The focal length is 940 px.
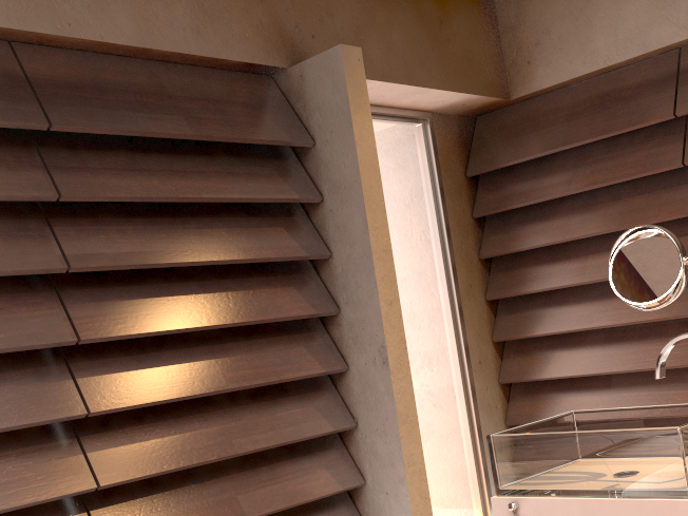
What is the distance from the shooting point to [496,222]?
4.30 meters

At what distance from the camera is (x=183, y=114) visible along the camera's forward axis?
281 cm

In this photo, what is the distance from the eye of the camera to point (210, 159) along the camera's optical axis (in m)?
2.91

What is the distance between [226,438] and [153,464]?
0.90 ft

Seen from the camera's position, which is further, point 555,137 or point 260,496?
point 555,137

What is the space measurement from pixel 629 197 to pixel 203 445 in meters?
2.11

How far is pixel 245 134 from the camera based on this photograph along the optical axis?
2.94 metres

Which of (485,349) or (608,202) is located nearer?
(608,202)

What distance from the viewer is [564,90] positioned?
13.5 feet

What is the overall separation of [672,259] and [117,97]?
157cm

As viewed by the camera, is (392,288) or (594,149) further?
(594,149)

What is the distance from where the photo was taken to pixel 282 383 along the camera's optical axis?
118 inches

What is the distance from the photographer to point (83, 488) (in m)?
2.32

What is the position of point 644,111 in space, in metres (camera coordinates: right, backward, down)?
(1.17, -3.75, -0.57)

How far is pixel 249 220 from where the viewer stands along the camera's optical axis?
2980 millimetres

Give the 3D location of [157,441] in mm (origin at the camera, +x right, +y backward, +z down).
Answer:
(-515, -2548, 507)

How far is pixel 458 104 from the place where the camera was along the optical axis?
4.16 meters

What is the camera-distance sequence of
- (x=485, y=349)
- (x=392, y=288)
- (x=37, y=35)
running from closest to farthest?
1. (x=37, y=35)
2. (x=392, y=288)
3. (x=485, y=349)

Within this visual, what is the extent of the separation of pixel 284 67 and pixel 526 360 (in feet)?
5.82

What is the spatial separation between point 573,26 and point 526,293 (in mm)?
1140

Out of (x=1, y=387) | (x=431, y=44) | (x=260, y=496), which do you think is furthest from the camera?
(x=431, y=44)

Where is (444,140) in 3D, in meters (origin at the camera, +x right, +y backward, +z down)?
(0.45, -4.25, -0.52)

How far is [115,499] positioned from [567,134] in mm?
2455
